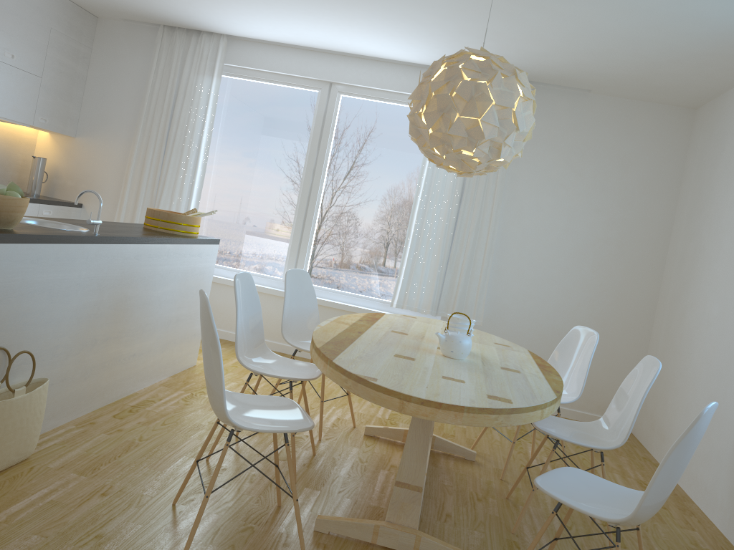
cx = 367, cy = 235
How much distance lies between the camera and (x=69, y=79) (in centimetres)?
576

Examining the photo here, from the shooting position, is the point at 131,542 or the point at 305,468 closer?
the point at 131,542

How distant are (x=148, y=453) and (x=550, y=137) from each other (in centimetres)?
396

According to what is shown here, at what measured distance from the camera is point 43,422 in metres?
2.97

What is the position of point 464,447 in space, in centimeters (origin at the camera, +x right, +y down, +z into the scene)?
(58, 127, 379)

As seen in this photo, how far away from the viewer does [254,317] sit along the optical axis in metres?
3.36

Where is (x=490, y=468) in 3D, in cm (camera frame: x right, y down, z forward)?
(72, 136, 371)

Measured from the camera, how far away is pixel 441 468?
3.54 metres

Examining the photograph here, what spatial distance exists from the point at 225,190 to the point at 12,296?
3.34 metres

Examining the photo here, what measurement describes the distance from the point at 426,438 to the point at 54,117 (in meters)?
4.72

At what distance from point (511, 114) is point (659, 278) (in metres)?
3.01

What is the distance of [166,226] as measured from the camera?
14.1ft

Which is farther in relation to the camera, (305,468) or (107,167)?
(107,167)

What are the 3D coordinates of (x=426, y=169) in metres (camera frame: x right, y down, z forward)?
(0.51, -0.56, 5.44)

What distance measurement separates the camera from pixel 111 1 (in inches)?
210

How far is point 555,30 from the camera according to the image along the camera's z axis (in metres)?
4.03

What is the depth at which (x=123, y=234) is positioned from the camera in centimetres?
349

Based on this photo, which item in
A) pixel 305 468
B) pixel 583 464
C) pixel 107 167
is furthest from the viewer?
pixel 107 167

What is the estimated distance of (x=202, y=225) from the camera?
232 inches

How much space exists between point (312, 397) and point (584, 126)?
3125 mm

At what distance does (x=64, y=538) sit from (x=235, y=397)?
745 mm

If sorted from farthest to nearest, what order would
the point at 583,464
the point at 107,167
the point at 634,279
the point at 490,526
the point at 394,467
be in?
the point at 107,167
the point at 634,279
the point at 583,464
the point at 394,467
the point at 490,526
